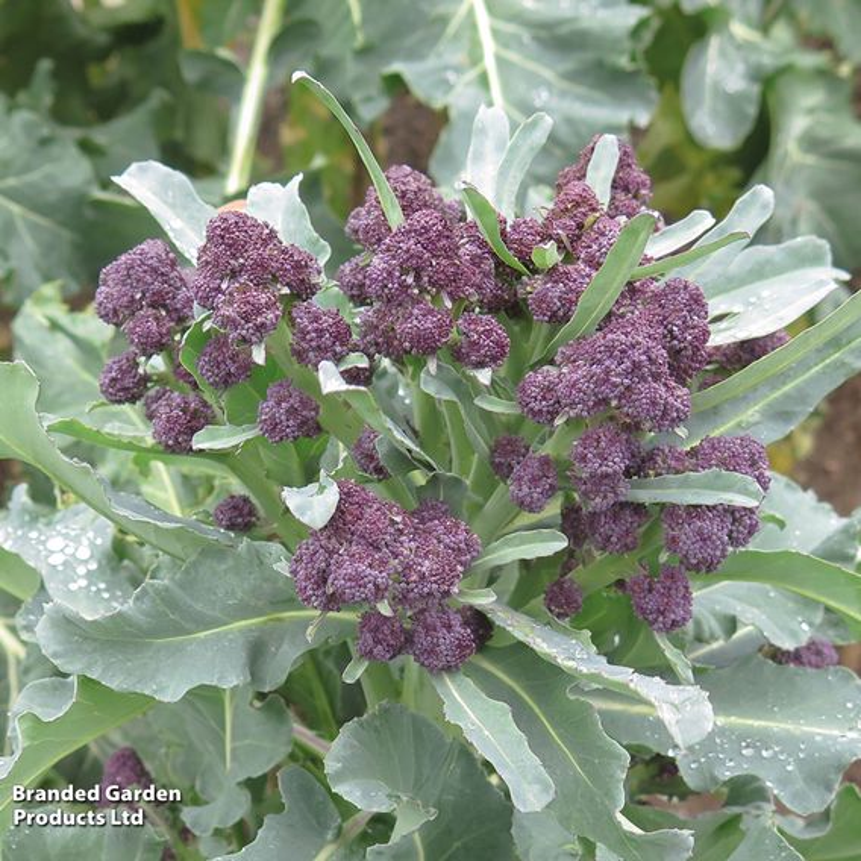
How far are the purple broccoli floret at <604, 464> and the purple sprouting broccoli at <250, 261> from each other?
Roughly 146 mm.

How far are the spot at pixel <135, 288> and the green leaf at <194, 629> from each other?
Roughly 134 mm.

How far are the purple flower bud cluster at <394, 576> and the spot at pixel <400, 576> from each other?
Roughly 3 mm.

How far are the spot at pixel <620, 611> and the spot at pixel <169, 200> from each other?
Roughly 257 mm.

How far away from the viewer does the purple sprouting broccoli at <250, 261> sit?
About 663 mm from the camera.

